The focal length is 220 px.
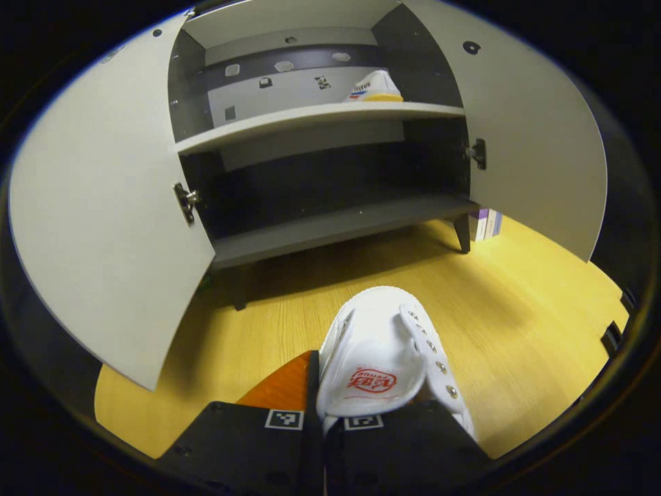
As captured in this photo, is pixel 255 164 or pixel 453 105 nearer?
pixel 453 105

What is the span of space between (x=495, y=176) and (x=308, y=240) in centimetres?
32.4

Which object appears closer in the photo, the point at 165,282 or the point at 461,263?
the point at 165,282

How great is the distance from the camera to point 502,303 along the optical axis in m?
0.284

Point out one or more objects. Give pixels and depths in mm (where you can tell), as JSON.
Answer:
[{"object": "yellow wood-grain floor", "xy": [522, 310]}, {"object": "white canvas shoe", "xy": [381, 359], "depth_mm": 113}, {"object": "grey shoe cabinet", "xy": [323, 117]}]

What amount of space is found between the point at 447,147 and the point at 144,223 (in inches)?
20.07

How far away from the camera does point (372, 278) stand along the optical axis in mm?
402

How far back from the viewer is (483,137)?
24.7 cm

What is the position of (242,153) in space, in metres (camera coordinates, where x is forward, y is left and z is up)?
(0.471, 0.217, 0.270)

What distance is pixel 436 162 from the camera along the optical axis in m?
0.421

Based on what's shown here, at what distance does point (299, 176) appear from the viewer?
0.527 meters

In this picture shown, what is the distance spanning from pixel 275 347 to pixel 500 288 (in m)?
0.406

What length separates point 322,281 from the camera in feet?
1.364

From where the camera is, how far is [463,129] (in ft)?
0.947

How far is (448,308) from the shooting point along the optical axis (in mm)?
303

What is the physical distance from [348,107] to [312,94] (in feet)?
0.997

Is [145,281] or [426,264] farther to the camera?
[426,264]

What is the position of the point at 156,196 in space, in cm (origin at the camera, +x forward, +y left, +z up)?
(17.6, 18.6, 6.4)
